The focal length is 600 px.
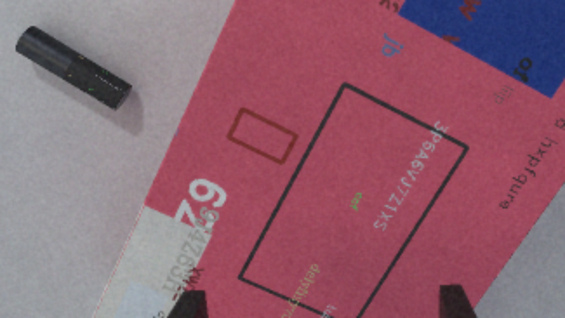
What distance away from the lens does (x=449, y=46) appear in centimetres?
18.2

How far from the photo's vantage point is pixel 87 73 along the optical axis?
0.946ft

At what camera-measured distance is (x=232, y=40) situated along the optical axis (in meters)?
0.190

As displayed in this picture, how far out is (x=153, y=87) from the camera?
0.989 ft

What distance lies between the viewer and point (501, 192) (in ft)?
0.651

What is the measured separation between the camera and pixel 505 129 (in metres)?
0.190

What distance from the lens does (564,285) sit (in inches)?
12.52

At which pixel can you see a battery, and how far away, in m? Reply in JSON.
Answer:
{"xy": [73, 68], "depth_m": 0.288}

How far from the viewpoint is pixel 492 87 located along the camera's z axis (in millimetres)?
185

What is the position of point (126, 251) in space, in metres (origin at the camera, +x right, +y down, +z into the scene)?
(-0.055, 0.033, 0.223)

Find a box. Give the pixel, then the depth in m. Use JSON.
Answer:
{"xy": [372, 141], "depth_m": 0.197}

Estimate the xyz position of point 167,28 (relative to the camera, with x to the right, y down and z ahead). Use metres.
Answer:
(-0.053, -0.061, 0.290)
